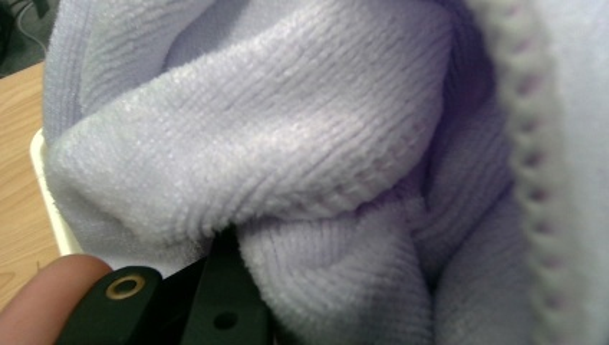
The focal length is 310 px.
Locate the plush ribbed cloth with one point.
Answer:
(287, 158)

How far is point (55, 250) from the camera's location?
262mm

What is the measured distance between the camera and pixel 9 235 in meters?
0.266

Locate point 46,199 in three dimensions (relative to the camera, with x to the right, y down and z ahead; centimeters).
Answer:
(-22.9, 2.3, 27.5)

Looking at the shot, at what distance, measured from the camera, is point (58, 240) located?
7.25 inches

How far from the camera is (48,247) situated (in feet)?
0.862

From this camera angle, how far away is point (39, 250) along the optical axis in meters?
0.262

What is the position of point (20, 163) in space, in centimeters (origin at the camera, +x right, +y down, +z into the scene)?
(-26.2, -0.9, 28.6)

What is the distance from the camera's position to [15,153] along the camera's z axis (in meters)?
0.289

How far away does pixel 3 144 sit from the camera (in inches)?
11.49

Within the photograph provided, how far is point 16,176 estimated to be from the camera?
0.282m
